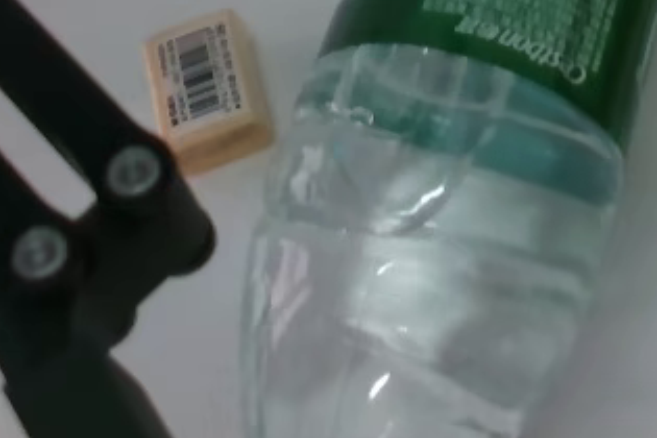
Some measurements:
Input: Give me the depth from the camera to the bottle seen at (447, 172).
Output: Around 0.199 meters
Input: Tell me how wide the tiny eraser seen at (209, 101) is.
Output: Around 0.023 meters
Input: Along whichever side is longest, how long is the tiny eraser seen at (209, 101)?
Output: Around 0.033 meters
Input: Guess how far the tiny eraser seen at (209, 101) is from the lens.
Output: Around 0.267 meters
